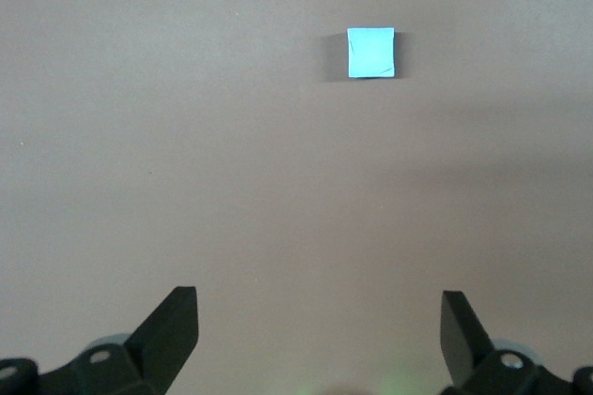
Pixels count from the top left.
**Distance from the jaw tips to the blue block at (371, 59) along the approach axis?**
approximately 378mm

**Determine the left-right offset of the blue block at (371, 59) from the fingertips.**
right by 43mm

